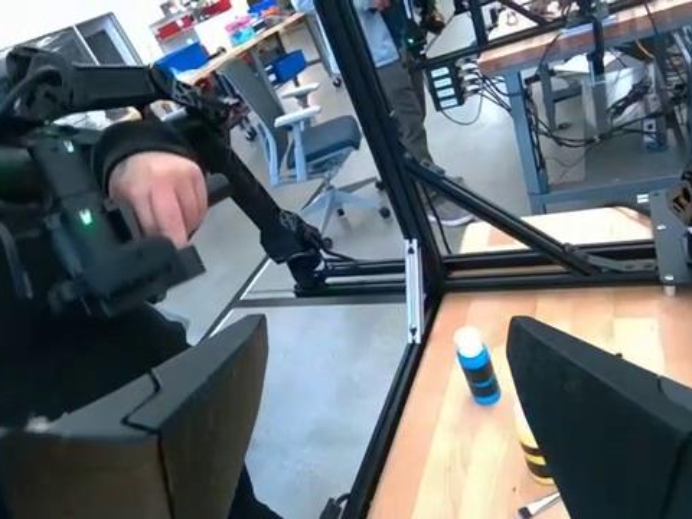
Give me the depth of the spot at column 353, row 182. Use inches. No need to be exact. roughly 127 inches
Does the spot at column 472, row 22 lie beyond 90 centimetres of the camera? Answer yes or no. yes
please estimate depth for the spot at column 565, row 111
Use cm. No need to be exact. roughly 270 centimetres
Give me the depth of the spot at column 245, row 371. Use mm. roughly 90 millimetres
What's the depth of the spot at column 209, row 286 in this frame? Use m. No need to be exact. roughly 2.96 metres
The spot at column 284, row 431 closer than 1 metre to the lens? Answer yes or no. no
